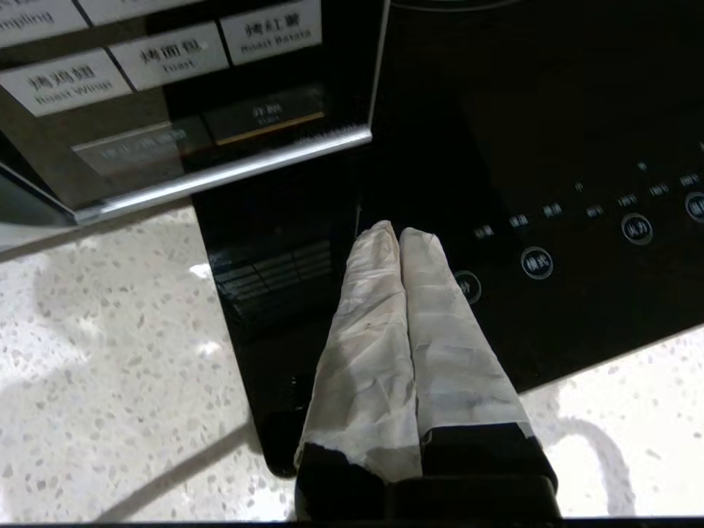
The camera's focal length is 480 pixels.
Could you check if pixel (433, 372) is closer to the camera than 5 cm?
No.
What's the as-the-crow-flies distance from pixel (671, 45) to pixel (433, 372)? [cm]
About 23.1 cm.
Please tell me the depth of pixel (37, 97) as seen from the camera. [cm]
10.2 cm from the camera.
